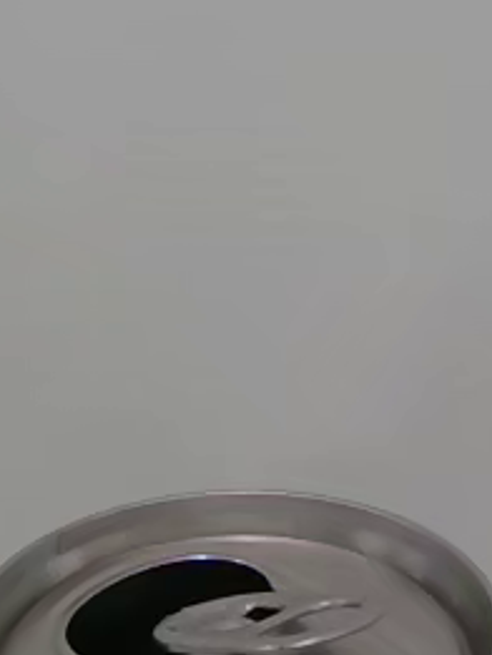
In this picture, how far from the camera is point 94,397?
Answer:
25.0 cm
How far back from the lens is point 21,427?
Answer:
25.6 cm
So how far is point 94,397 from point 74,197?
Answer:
5.0 cm
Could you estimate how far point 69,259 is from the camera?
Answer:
24.7 cm
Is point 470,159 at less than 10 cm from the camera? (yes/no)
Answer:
no
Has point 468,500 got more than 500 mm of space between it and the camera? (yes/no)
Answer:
no
